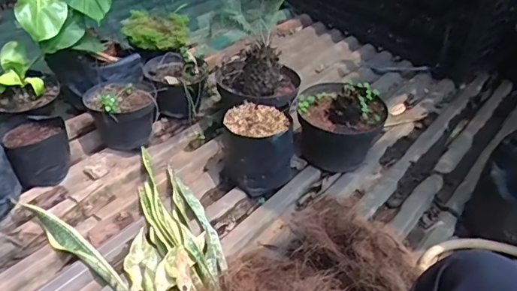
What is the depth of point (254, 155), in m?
1.036
